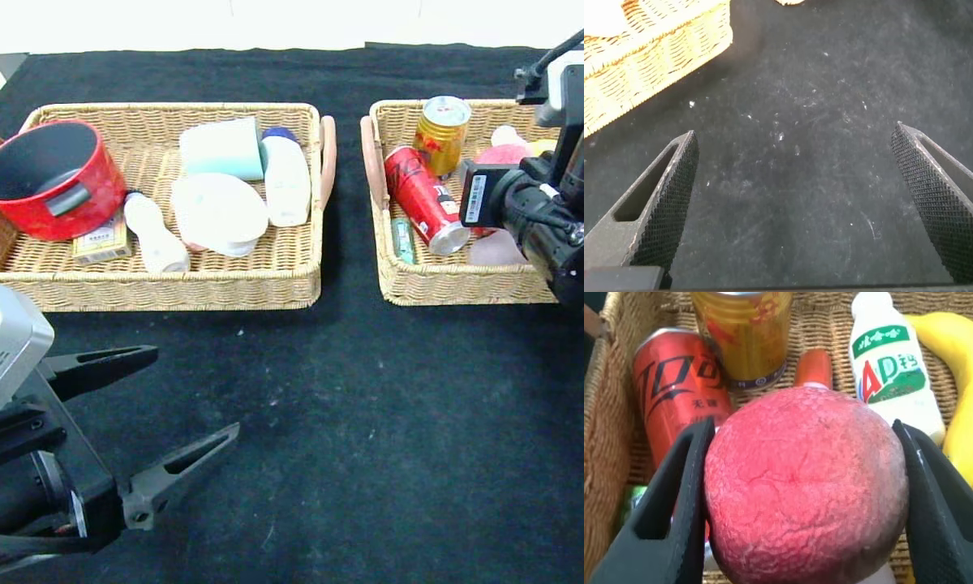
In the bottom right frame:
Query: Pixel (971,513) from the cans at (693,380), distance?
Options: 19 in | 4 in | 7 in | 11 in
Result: 7 in
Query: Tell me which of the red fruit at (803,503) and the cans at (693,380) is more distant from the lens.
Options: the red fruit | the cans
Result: the cans
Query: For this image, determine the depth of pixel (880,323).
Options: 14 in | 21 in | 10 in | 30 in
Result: 10 in
